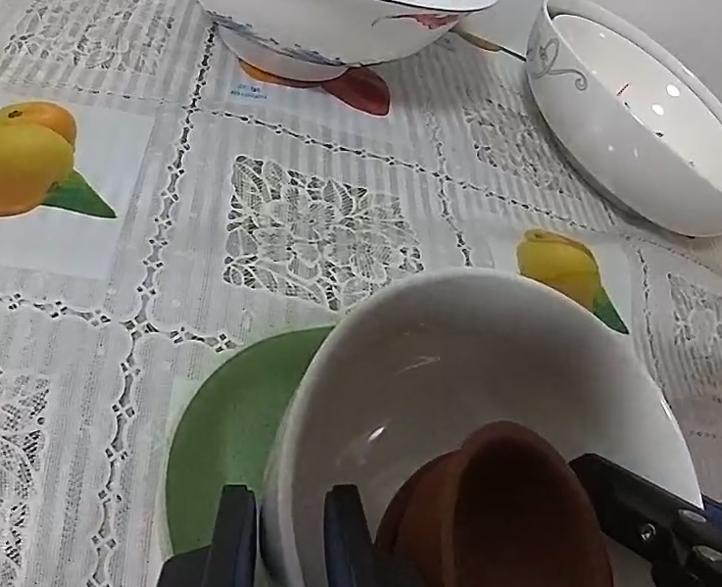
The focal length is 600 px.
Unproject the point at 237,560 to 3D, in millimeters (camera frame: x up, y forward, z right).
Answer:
(-42, 87, -19)

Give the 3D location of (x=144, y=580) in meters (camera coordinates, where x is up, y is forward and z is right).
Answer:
(-0.078, 0.144, -0.058)

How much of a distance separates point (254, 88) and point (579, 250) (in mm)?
176

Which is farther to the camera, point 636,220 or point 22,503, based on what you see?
point 636,220

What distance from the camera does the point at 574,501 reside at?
0.138m

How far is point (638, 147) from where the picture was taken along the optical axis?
0.285m

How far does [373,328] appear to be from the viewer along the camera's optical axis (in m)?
0.130

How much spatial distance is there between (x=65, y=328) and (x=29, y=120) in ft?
0.337

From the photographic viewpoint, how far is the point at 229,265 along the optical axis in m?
0.212

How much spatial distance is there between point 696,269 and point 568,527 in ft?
0.880

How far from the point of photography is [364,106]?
0.301 metres

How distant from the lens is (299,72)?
28.9 centimetres

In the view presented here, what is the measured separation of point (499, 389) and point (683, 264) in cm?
24.1

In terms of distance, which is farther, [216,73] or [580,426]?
[216,73]

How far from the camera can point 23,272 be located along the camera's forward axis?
178mm

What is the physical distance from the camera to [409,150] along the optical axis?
291 millimetres

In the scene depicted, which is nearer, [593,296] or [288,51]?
[288,51]

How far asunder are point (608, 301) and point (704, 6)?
0.995 ft

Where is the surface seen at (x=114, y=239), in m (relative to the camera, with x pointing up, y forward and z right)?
(0.020, 0.199, -0.086)

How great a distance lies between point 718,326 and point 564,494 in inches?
9.95

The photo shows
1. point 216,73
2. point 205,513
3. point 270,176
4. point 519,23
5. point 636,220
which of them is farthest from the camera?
point 519,23

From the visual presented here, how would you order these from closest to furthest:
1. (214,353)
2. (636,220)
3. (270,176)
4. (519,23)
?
(214,353), (270,176), (636,220), (519,23)

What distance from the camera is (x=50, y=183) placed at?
0.202 m
